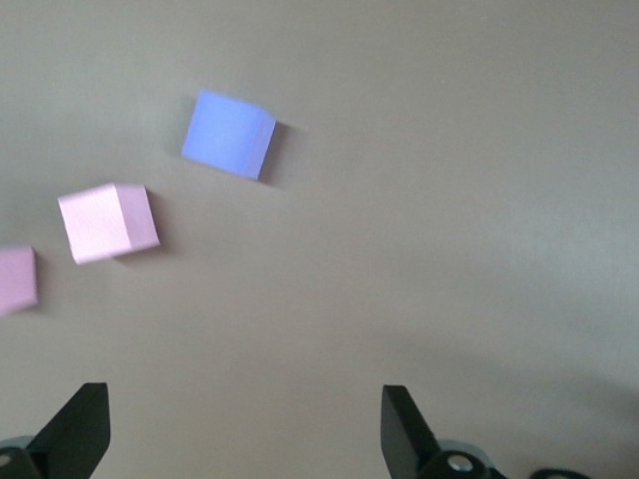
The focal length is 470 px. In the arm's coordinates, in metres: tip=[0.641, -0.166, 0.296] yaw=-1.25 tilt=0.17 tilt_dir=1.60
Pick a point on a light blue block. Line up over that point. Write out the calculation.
Light blue block: at (231, 129)
Where the gripper would land: (314, 286)
Offset right in the image ~ -0.063 m
Offset up in the image ~ 0.145 m
Image right, in the arm's axes = (cos(yaw), sin(yaw)) = (cos(-1.25), sin(-1.25)) = (0.315, -0.949)
Image up, in the arm's axes = (-sin(yaw), cos(yaw)) = (0.949, 0.315)
Move = offset right * image right + offset up * image up = -0.063 * (0.315, -0.949) + 0.145 * (0.949, 0.315) = (0.118, 0.105) m
New position = tip + move = (0.641, -0.166) + (0.118, 0.105) = (0.759, -0.061) m
Length of the move = sqrt(0.118**2 + 0.105**2) = 0.158 m
Lined up already (within 0.02 m)? 0.158 >= 0.02, so no
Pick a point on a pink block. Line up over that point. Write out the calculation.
Pink block: at (107, 218)
Where the gripper would land: (314, 286)
Offset right in the image ~ -0.184 m
Offset up in the image ~ 0.072 m
Image right, in the arm's axes = (cos(yaw), sin(yaw)) = (cos(-1.25), sin(-1.25)) = (0.315, -0.949)
Image up, in the arm's axes = (-sin(yaw), cos(yaw)) = (0.949, 0.315)
Move = offset right * image right + offset up * image up = -0.184 * (0.315, -0.949) + 0.072 * (0.949, 0.315) = (0.010, 0.197) m
New position = tip + move = (0.641, -0.166) + (0.010, 0.197) = (0.651, 0.031) m
Length of the move = sqrt(0.010**2 + 0.197**2) = 0.197 m
Lined up already (within 0.02 m)? 0.197 >= 0.02, so no
